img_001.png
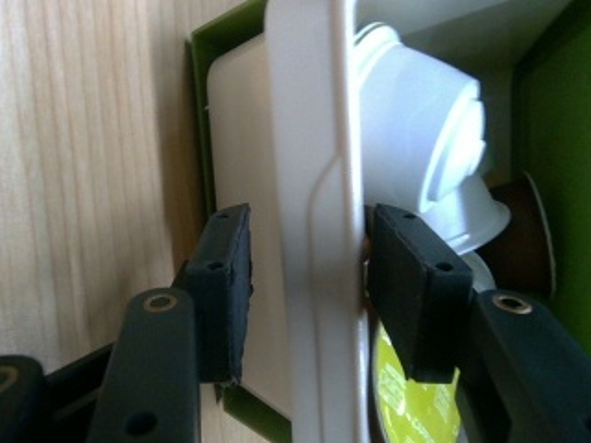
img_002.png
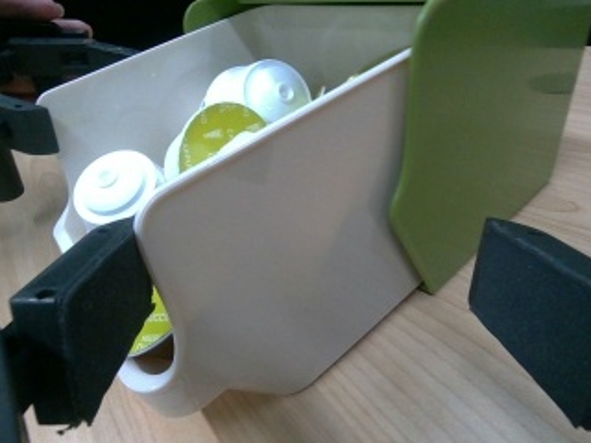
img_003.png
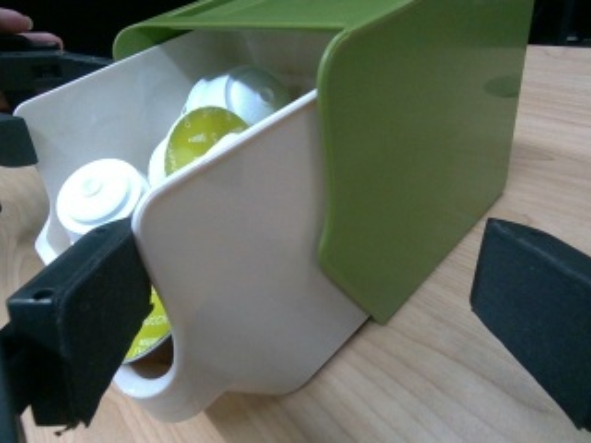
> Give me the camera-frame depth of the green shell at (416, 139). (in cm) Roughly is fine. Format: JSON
{"answer_cm": 15}
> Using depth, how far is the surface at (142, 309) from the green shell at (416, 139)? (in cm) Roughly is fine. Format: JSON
{"answer_cm": 11}
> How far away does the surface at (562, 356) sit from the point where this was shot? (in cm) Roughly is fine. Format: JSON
{"answer_cm": 7}
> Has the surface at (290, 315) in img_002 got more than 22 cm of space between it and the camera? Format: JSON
{"answer": false}
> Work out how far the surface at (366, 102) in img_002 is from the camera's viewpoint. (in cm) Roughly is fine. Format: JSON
{"answer_cm": 11}
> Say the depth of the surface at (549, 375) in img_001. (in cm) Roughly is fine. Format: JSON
{"answer_cm": 5}
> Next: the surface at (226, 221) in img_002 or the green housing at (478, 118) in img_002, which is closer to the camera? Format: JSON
{"answer": "surface at (226, 221) in img_002"}
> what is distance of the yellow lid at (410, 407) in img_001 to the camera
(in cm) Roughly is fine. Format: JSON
{"answer_cm": 10}
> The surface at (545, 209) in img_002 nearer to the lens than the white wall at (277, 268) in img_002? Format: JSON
{"answer": false}
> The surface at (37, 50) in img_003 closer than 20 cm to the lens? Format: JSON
{"answer": false}
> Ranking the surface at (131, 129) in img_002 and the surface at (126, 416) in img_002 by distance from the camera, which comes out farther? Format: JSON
{"answer": "surface at (131, 129) in img_002"}
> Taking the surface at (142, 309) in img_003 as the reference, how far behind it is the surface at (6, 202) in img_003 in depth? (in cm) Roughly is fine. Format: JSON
{"answer_cm": 29}
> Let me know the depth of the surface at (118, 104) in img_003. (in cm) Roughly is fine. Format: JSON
{"answer_cm": 19}
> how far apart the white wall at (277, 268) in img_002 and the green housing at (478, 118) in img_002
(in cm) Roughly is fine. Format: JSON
{"answer_cm": 10}
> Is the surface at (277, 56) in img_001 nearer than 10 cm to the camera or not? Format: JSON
{"answer": true}
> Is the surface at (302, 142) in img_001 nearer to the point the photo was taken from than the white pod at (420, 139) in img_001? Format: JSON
{"answer": true}
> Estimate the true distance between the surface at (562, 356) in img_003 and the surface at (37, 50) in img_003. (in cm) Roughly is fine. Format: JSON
{"answer_cm": 30}
